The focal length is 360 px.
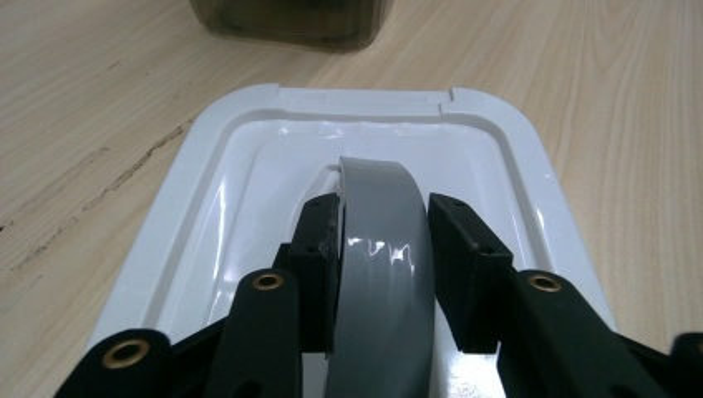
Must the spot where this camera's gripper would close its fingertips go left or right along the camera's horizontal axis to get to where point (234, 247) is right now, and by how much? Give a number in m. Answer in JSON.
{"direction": "left", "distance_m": 0.056}

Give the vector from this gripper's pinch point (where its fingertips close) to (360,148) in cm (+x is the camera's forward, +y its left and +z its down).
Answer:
(6.1, 0.5, -3.2)

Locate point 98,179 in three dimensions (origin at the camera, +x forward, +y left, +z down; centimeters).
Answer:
(17.1, 12.1, -0.9)

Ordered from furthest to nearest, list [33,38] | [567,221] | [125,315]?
[33,38], [567,221], [125,315]

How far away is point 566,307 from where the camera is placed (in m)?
0.061

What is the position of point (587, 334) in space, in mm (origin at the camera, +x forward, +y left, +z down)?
(55, -36, 21)

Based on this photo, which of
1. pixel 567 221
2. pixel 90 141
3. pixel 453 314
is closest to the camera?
pixel 453 314

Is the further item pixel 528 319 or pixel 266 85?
pixel 266 85

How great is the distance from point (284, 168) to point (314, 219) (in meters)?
0.089

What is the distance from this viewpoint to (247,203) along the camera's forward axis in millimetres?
159

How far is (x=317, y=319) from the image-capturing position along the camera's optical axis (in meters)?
0.074

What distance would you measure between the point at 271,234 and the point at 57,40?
23.1 centimetres

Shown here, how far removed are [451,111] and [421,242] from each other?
0.111 meters

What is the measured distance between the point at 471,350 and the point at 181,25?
0.914 ft

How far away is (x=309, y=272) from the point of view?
72mm

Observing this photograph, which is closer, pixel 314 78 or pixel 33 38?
pixel 314 78

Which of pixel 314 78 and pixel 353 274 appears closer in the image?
pixel 353 274

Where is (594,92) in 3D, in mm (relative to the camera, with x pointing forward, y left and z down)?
(208, -141, -62)

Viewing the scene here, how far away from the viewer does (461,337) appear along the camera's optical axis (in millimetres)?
77

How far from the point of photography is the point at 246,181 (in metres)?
0.168

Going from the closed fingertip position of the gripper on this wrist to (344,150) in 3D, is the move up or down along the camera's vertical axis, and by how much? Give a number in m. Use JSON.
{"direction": "up", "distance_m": 0.031}

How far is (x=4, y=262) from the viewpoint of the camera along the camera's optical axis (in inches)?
5.71

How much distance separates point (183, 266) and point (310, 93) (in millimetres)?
109

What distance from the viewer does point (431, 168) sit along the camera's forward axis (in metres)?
0.163

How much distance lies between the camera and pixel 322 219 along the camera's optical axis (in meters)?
0.086

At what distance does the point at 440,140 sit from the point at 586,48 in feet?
0.481

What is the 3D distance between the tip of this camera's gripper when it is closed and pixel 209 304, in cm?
7.0
